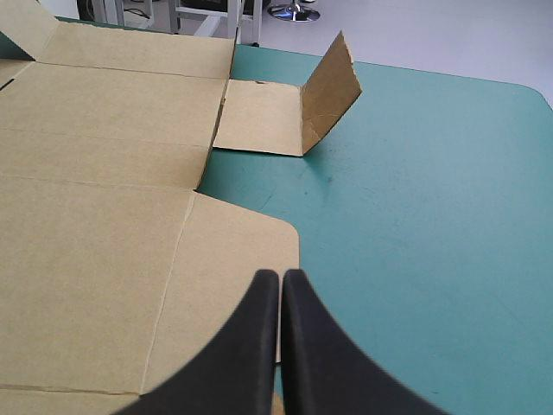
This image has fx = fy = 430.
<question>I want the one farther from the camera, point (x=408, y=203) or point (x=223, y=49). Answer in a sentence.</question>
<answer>Checking point (x=408, y=203) against point (x=223, y=49), the farther from the camera turns out to be point (x=223, y=49).</answer>
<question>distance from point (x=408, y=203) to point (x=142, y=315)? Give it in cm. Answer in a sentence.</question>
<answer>The segment joining point (x=408, y=203) and point (x=142, y=315) has a length of 27.1 cm.</answer>
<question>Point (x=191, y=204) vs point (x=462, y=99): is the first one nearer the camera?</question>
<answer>yes</answer>
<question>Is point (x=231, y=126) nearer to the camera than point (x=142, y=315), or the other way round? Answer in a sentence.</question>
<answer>Looking at point (x=142, y=315) and point (x=231, y=126), what sits nearer the lens is point (x=142, y=315).</answer>
